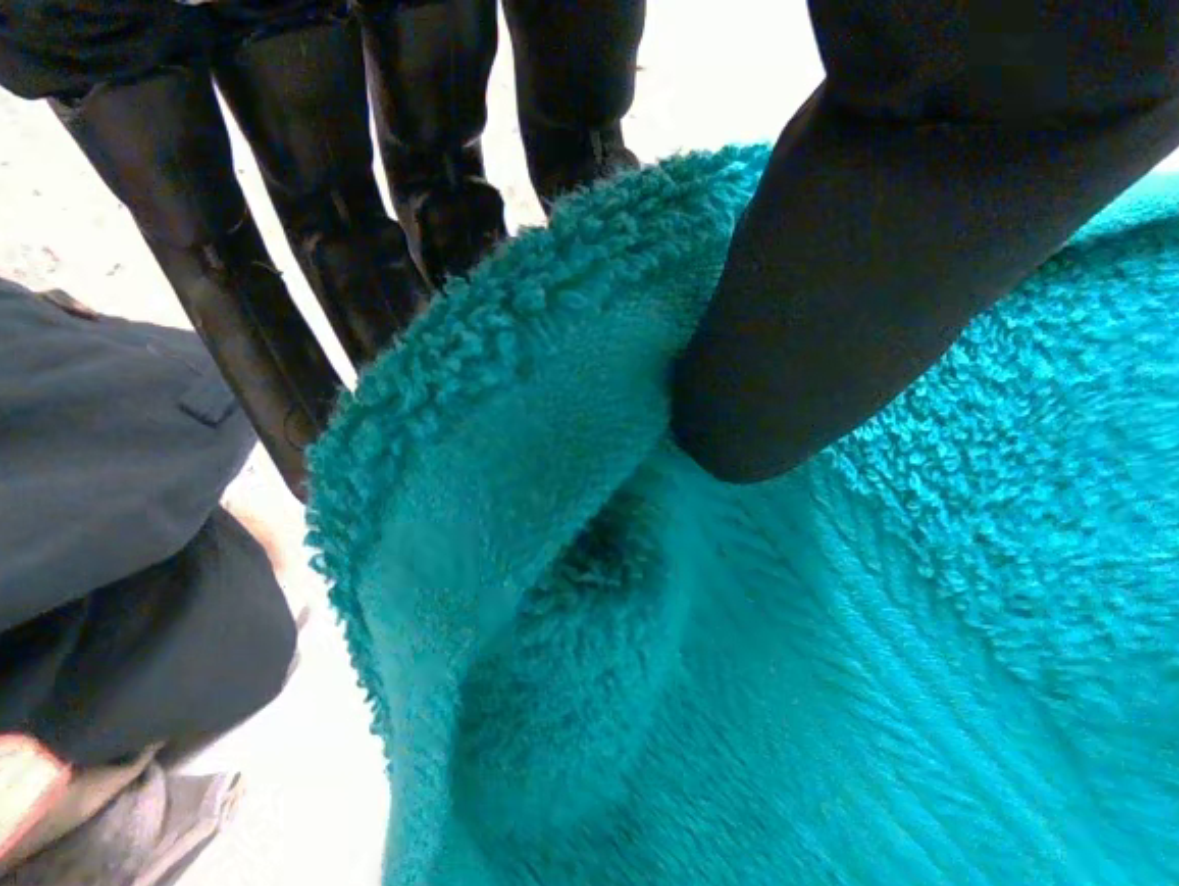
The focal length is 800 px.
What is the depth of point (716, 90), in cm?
60.9
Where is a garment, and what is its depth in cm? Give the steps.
Location: (133, 633)
Edges: (93, 321), (93, 764)
Size in the image = 764 - 321 = 443 px
Actual size ≈ 13.5 cm
Depth = focal length × actual size / size in the image = 800 × 13.5 / 443 = 24.4 cm
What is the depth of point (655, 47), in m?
0.581
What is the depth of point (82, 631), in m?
0.226
